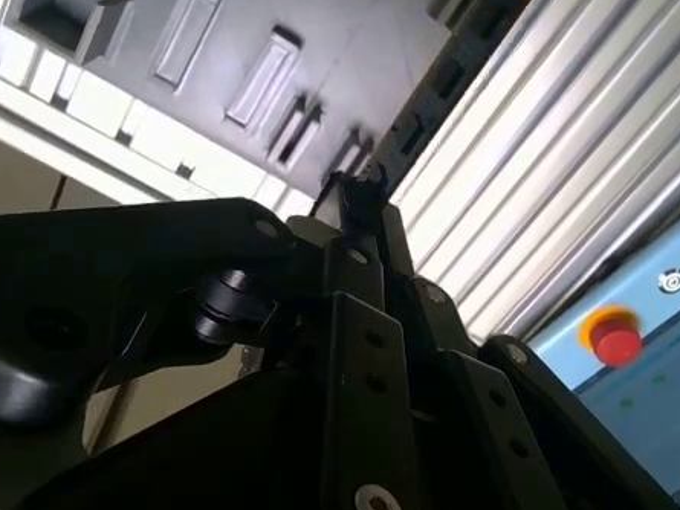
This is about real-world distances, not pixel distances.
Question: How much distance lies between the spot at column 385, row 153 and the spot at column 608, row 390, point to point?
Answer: 32.6 centimeters

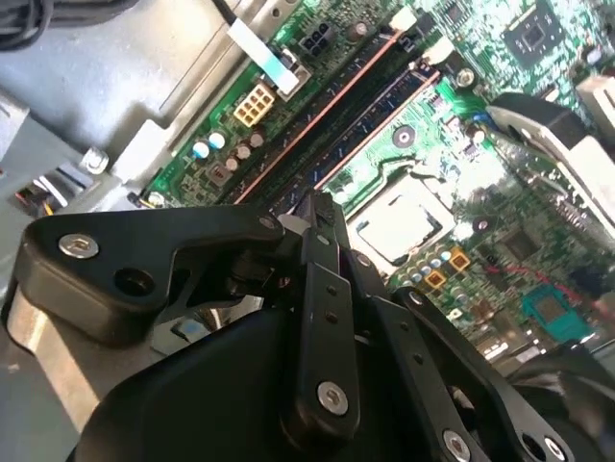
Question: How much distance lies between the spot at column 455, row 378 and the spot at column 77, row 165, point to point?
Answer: 20.1 centimeters

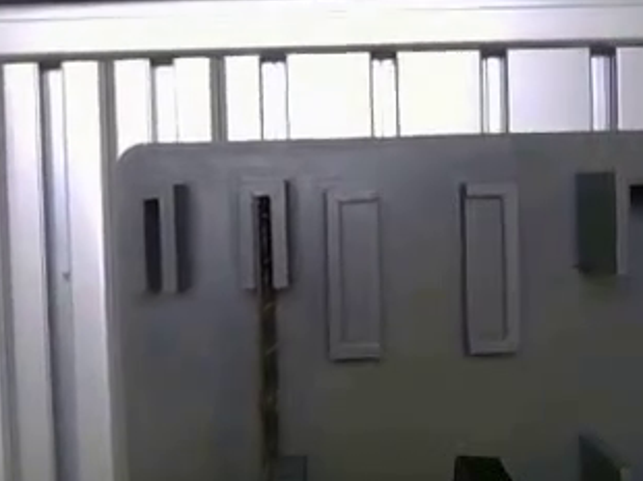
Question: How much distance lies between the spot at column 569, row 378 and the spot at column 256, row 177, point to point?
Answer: 13.1 centimeters

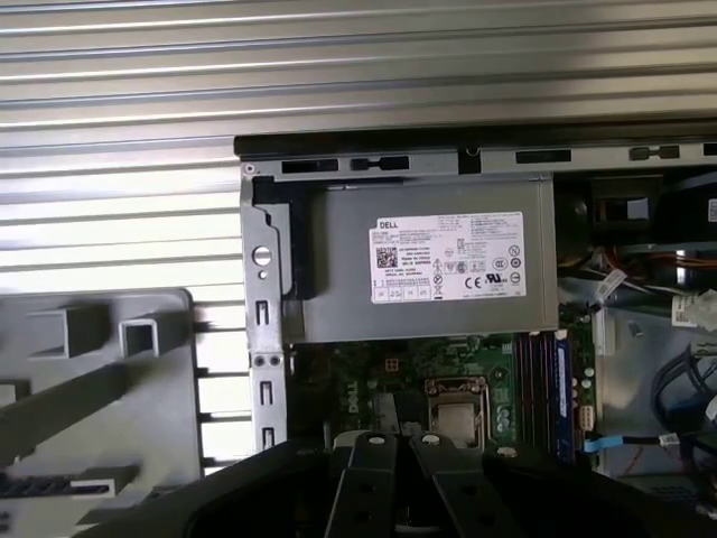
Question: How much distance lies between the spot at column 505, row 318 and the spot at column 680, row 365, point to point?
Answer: 25.7 centimeters

